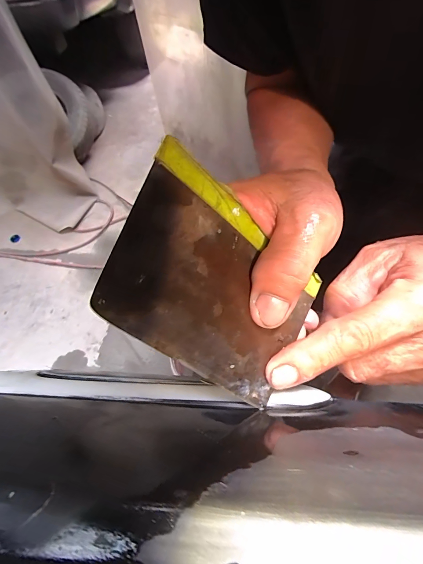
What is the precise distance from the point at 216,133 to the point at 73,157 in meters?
0.778

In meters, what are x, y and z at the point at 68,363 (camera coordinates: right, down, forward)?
(-0.512, 0.290, 1.104)

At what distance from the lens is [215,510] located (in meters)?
0.080

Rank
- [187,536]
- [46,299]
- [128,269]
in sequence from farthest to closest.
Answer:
1. [46,299]
2. [128,269]
3. [187,536]

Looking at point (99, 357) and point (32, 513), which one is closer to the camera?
point (32, 513)

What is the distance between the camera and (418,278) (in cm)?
15.7

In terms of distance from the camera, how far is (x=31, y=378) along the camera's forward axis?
17.5 centimetres

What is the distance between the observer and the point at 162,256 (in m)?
0.135

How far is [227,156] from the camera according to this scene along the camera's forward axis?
131.2cm

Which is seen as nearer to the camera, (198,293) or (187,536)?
(187,536)

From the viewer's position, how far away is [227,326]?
152 millimetres

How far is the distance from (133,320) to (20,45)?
1559mm

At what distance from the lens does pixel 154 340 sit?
0.129m

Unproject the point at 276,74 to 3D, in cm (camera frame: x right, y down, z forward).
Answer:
(6.2, -19.8, 29.5)

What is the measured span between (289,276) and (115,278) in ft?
0.262

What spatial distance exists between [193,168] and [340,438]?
134mm

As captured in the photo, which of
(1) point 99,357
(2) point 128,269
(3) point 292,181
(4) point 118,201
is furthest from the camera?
(4) point 118,201

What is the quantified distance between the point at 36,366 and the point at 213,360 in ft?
3.864

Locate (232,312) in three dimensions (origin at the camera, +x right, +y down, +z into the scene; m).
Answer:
(0.011, 0.015, 0.155)

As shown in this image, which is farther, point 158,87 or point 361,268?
point 158,87

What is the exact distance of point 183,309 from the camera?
13.8 centimetres

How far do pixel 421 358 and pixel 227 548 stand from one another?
0.435 feet

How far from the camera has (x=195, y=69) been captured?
4.082 ft
